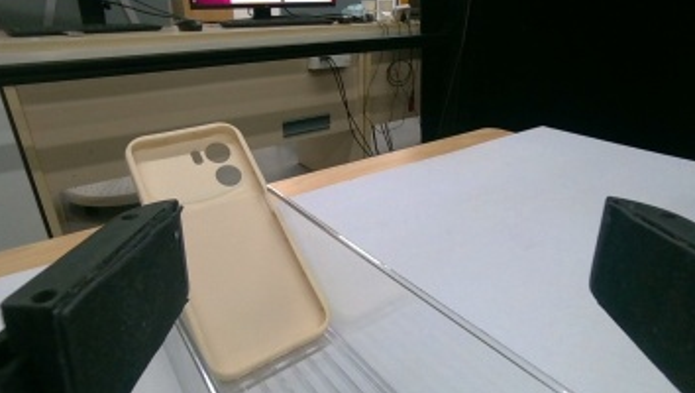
> From the camera, how far is the phone case at 224,248 (metres)?
Approx. 0.28 metres.
> Camera distance of the tray at 397,344 (metres)?
Approx. 0.27 metres.
> Which one is closer to the lens, the surface at 305,120 or the surface at 0,128, in this image?
The surface at 0,128.
> Does the surface at 538,93 lie farther from the camera than the surface at 30,158?
Yes.
> Please report the distance between the lens and the surface at 548,95. In metres, please.
Approx. 1.49 metres.
> For this image, determine the depth of the surface at 254,319. In metres, please.
Approx. 0.26 metres.
